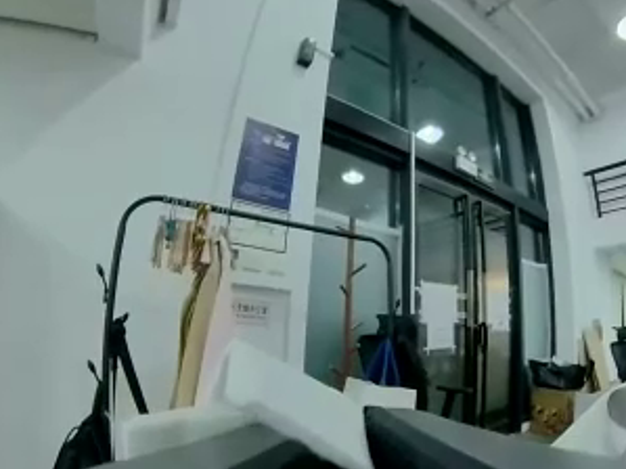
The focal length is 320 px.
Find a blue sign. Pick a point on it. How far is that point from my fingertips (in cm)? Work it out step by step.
Where the fingertips would meet: pixel (381, 400), depth ~ 11.0 cm
Blue sign: pixel (266, 164), depth ~ 156.0 cm
Forward = object depth - fingertip depth = 156.0 - 11.0 = 145.0 cm
Right of the fingertips ~ -48.2 cm
Down from the fingertips ~ -51.9 cm
Straight-line distance = sqrt(forward**2 + right**2 + down**2) = sqrt(145.0**2 + (-48.2)**2 + (-51.9)**2) = 161.4 cm
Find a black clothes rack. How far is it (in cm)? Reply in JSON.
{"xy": [168, 202], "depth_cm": 94.4}
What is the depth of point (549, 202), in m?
4.08
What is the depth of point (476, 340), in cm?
280.8
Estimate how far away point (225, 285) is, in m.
0.80
